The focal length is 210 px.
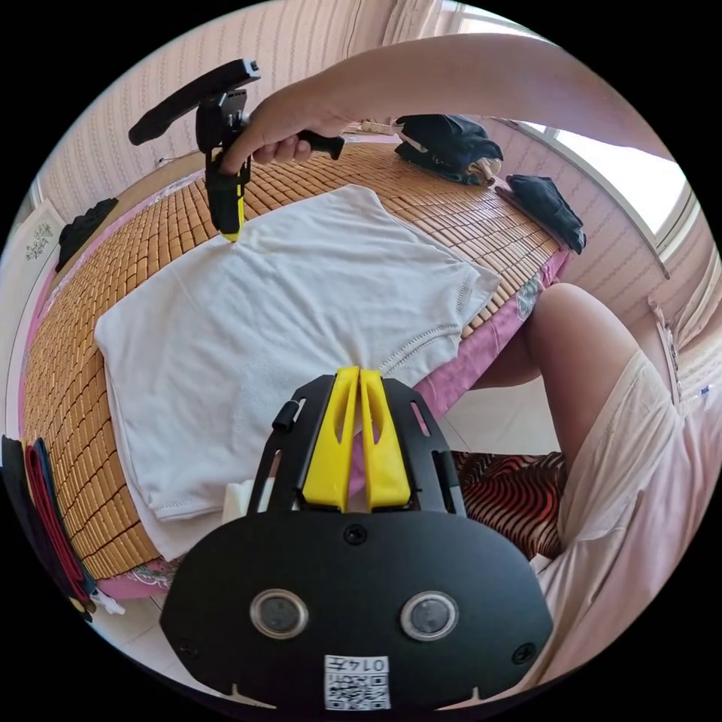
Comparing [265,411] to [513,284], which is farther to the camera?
[513,284]

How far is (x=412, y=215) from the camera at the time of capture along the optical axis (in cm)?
28.0

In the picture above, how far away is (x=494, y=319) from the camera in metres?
0.224

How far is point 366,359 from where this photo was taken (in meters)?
0.172

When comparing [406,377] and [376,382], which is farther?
[406,377]

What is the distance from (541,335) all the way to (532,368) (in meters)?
0.081

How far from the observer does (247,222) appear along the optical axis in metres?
0.223

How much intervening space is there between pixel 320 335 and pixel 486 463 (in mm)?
325

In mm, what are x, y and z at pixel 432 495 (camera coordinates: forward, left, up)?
(59, -22, -41)

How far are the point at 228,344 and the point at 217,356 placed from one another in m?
0.014

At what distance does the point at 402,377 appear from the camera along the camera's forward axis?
170 mm

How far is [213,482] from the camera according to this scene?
11.9 cm

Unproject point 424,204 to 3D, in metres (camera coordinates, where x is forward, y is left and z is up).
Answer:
(0.306, -0.110, 0.298)

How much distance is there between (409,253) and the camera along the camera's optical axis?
0.744ft

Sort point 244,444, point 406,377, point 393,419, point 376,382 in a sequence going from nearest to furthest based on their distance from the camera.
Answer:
1. point 393,419
2. point 376,382
3. point 244,444
4. point 406,377

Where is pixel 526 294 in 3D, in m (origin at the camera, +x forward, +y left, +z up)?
(0.266, -0.260, 0.119)

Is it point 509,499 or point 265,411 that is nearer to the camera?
point 265,411

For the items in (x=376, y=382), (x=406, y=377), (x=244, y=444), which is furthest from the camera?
(x=406, y=377)

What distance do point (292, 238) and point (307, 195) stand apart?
0.160 metres

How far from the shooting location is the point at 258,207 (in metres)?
0.263

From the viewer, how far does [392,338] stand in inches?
7.15

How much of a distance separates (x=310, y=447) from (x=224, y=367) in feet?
0.416

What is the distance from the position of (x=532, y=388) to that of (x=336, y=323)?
1432 millimetres
